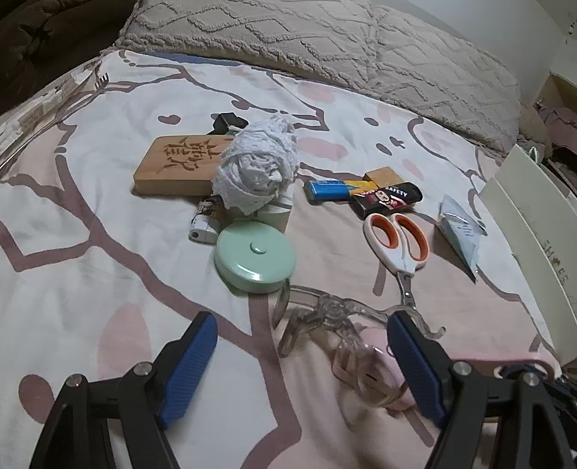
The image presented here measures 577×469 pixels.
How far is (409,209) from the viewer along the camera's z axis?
25.0cm

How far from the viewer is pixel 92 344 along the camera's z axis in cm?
9.0

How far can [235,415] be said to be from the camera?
0.10 meters

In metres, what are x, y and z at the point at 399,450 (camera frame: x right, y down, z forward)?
(0.057, 0.114, 0.095)

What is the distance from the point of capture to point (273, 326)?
0.14 m

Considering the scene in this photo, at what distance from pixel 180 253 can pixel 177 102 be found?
8.98 inches

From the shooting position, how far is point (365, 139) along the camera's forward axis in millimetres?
328

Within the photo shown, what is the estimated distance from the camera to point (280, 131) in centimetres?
17.5

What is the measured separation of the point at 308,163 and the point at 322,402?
21.3 cm

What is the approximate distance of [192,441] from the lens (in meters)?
0.08

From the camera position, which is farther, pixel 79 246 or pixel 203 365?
pixel 79 246

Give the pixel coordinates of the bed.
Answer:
(66,217)

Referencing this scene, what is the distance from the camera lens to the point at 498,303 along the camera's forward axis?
18.6 cm

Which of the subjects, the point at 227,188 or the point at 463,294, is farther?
the point at 463,294

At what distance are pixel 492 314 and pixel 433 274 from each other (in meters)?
0.07

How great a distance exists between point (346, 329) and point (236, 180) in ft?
0.34

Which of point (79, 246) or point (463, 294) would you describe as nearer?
point (79, 246)

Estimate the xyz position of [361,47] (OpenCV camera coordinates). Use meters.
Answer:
(0.186, -0.502, 0.557)

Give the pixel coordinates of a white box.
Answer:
[560,243]
